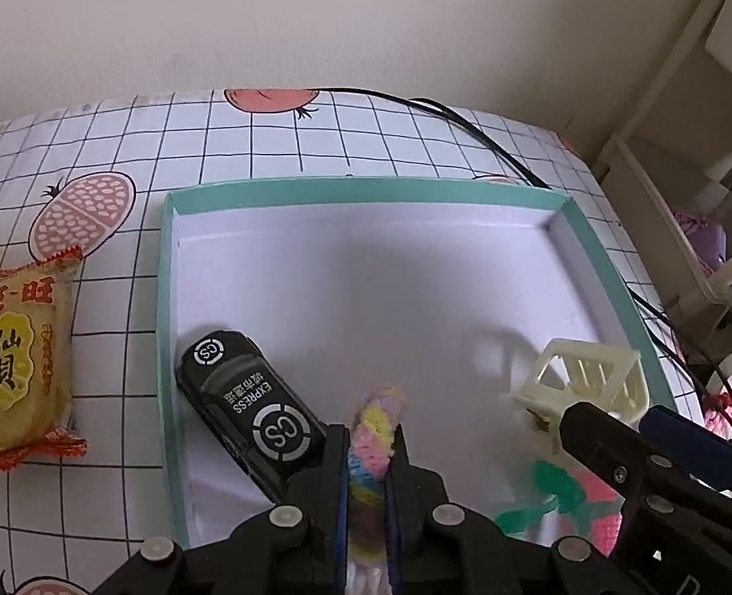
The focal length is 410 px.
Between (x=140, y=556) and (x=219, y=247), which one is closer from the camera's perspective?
(x=140, y=556)

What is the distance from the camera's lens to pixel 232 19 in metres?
0.25

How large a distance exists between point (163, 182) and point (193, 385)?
13.0cm

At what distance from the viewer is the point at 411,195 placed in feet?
0.68

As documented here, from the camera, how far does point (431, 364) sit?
0.583 feet

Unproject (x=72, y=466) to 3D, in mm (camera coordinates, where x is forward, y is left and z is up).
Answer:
(121, 115, -64)

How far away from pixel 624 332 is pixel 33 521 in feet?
0.98

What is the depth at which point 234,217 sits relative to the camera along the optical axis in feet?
0.60

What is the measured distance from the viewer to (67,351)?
13.8 cm

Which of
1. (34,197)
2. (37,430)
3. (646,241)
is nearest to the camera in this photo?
(37,430)

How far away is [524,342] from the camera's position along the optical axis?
196 millimetres

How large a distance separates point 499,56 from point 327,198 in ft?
0.81

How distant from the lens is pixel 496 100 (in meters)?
0.35

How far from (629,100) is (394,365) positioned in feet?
1.34

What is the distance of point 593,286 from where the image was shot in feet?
0.72

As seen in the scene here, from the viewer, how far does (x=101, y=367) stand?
0.14m

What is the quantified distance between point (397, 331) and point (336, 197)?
0.233 ft

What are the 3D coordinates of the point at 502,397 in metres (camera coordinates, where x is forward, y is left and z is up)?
(0.177, -0.063, -0.045)

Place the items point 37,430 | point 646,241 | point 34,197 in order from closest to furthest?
1. point 37,430
2. point 34,197
3. point 646,241

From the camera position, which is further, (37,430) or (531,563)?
(37,430)

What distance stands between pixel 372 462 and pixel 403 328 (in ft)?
0.29

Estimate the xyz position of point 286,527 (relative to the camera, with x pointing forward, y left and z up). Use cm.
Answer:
(7.2, 1.6, -4.6)
